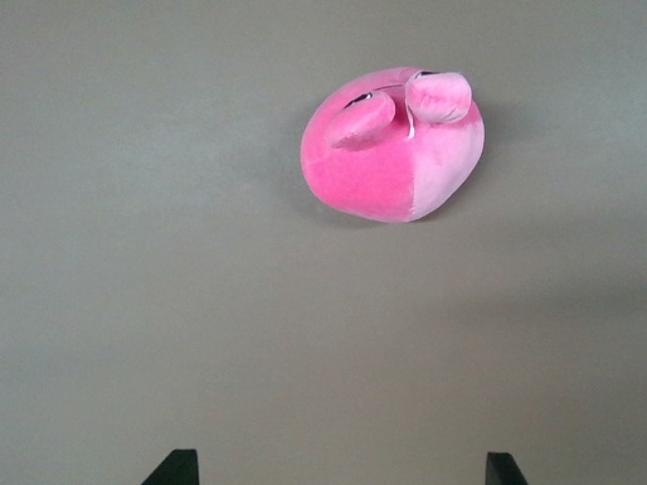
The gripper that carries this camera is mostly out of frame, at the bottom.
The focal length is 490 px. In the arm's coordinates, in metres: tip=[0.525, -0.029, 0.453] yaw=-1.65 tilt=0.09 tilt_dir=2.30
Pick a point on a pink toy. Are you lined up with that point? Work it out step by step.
Pink toy: at (393, 141)
Spot straight below the gripper: (389, 292)
Gap right in the image ~ 0.013 m
Gap up in the image ~ 0.154 m
Image right, in the arm's axes = (cos(yaw), sin(yaw)) = (cos(-1.65), sin(-1.65)) = (-0.079, -0.997)
Image up, in the arm's axes = (-sin(yaw), cos(yaw)) = (0.997, -0.079)
Move = gap right * image right + gap up * image up = 0.013 * (-0.079, -0.997) + 0.154 * (0.997, -0.079) = (0.153, -0.025) m
Goal = tip + move = (0.525, -0.029) + (0.153, -0.025) = (0.678, -0.054) m
Distance to move = sqrt(0.153**2 + (-0.025)**2) = 0.155 m
Lined up (within 0.02 m)? 0.155 >= 0.02, so no
